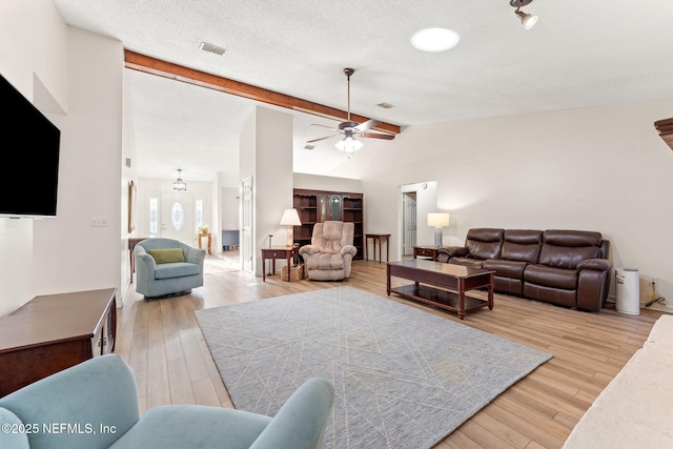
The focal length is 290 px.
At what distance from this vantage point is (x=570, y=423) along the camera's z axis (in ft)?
5.32

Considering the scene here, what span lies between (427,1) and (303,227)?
535 cm

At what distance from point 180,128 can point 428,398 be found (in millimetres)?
6493

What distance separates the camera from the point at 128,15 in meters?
2.93

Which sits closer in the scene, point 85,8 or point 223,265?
point 85,8

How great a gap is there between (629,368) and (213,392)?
2237 mm

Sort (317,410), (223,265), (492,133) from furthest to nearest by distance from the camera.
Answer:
(223,265) > (492,133) > (317,410)

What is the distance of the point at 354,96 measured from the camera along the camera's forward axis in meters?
4.77

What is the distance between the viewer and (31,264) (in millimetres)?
2385

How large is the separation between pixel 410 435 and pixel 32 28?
3845 mm

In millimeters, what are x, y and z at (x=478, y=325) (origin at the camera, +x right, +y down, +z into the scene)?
(1524, 1080, 3125)

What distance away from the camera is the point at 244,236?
6.45 metres

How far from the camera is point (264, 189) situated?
5758 millimetres

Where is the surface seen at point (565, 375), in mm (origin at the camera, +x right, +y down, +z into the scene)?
(1657, 1097, 2117)

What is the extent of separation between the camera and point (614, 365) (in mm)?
2256

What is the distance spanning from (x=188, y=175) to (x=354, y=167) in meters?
5.80

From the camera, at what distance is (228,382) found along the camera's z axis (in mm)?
2020

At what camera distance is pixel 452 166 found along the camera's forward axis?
582cm

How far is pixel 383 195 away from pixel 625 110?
4.56 meters

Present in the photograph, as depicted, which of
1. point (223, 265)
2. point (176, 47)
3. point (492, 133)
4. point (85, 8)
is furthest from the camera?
point (223, 265)

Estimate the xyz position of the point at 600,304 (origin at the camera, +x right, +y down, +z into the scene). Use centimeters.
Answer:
(316, 95, 349)

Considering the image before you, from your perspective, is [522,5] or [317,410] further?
[522,5]

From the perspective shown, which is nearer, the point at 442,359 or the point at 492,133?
the point at 442,359
